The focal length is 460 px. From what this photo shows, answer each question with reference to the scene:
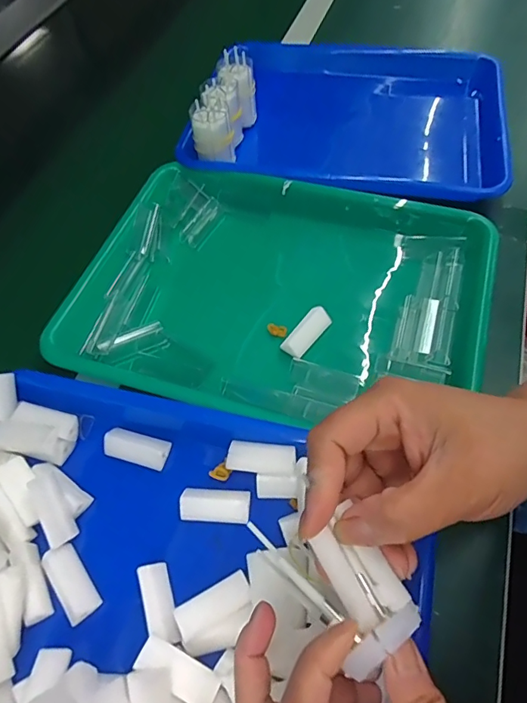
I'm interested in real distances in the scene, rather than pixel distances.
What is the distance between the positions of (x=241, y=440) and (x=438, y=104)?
515 millimetres

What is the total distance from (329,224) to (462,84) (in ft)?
0.924

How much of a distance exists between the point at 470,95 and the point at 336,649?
1.987ft

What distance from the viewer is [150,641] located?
0.251 meters

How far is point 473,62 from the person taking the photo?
54.4 centimetres

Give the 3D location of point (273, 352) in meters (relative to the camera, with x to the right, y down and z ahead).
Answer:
(0.009, 0.001, 0.381)

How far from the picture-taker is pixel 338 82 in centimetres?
60.6

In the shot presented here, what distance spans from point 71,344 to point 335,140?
521mm

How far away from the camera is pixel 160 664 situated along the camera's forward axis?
243mm

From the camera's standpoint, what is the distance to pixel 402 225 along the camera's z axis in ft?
1.414

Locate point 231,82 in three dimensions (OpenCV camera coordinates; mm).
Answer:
(-33, -276, 474)

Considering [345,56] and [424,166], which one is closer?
[345,56]

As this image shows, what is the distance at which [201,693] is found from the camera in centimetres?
24.3

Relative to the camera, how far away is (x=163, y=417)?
1.100 feet

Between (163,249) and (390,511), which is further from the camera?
(163,249)

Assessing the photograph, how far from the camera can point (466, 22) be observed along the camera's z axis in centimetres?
67.8

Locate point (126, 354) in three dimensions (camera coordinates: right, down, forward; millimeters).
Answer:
(-111, 3, 372)

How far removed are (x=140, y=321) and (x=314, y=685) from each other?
29.6cm

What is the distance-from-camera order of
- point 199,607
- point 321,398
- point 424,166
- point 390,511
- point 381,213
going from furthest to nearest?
point 424,166 → point 381,213 → point 321,398 → point 199,607 → point 390,511

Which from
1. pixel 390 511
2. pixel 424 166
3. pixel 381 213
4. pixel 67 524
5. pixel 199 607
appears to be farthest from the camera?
pixel 424 166

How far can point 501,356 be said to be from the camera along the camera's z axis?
43.9 cm

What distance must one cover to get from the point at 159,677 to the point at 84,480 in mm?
142
